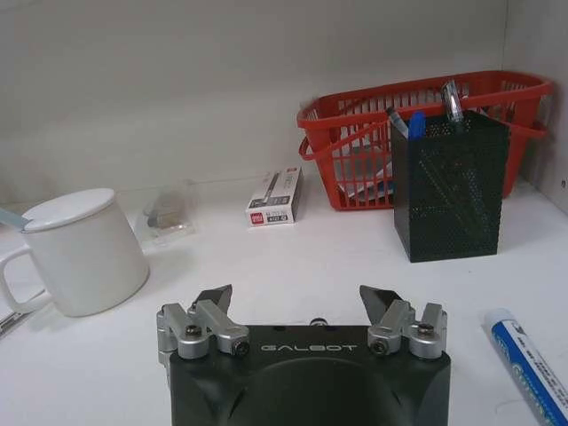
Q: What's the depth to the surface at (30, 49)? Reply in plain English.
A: Along the camera's viewing axis, the surface at (30, 49) is 57.9 cm out.
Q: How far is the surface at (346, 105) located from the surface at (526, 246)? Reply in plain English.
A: The actual distance between the surface at (346, 105) and the surface at (526, 246) is close to 30.3 cm.
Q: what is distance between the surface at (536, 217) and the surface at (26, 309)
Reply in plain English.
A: distance from the surface at (536, 217) to the surface at (26, 309) is roughly 47.5 cm
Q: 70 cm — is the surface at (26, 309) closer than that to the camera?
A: yes
